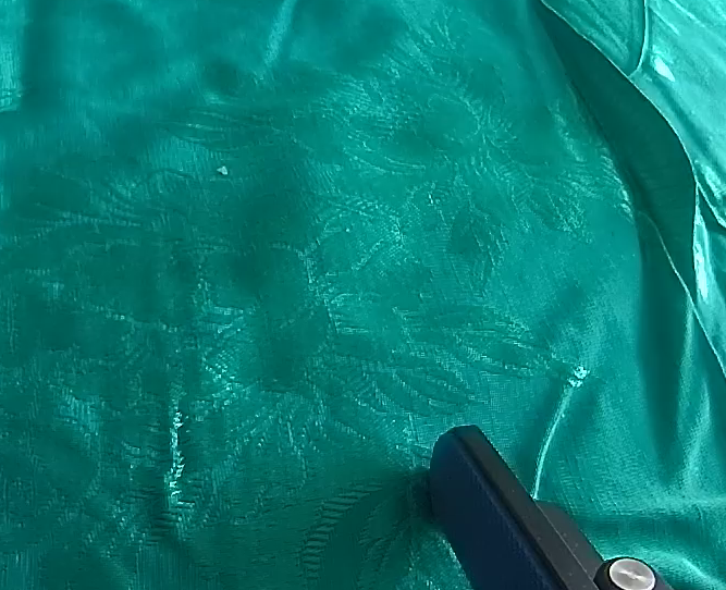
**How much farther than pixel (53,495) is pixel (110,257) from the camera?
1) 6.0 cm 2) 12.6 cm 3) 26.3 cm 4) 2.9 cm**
4) 2.9 cm

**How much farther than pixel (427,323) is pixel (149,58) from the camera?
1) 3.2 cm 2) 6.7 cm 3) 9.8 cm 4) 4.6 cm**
1) 3.2 cm

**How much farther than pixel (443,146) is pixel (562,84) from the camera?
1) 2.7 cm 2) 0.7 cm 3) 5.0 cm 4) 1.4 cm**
1) 2.7 cm

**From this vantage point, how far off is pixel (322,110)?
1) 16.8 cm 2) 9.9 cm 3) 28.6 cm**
1) 16.8 cm

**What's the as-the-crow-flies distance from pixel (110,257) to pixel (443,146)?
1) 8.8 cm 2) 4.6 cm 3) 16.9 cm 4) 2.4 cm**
1) 8.8 cm

